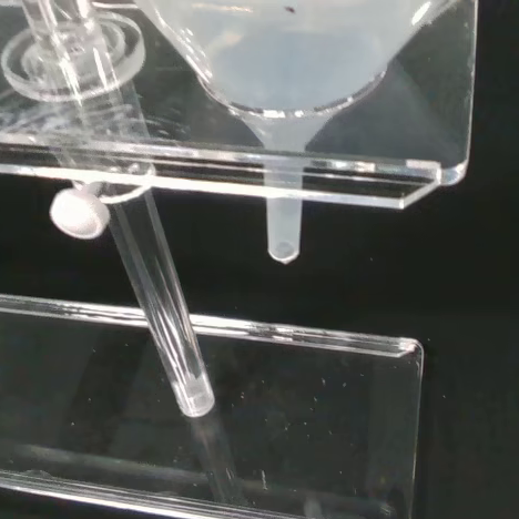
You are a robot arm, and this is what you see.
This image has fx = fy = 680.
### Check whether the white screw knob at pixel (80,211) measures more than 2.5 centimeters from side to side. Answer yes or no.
No.

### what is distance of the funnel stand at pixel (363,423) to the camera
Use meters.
The depth is 0.300 meters.

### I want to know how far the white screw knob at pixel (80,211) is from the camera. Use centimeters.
I'd say 17.7 centimeters.

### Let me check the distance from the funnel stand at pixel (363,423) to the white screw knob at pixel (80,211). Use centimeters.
Straight line: 17.1 centimeters.

